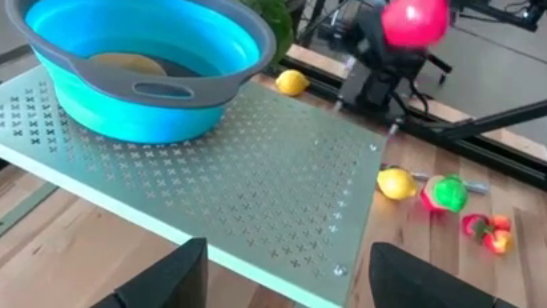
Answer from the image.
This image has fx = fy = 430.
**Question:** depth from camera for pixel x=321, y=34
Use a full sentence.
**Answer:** The camera depth at pixel x=321, y=34 is 2662 mm.

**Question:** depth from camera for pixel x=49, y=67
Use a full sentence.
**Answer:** The camera depth at pixel x=49, y=67 is 285 mm.

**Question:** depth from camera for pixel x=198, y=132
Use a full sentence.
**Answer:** The camera depth at pixel x=198, y=132 is 350 mm.

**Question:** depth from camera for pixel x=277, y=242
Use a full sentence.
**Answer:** The camera depth at pixel x=277, y=242 is 296 mm.

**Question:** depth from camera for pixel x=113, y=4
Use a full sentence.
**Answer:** The camera depth at pixel x=113, y=4 is 396 mm.

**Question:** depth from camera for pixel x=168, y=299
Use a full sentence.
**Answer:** The camera depth at pixel x=168, y=299 is 71 mm.

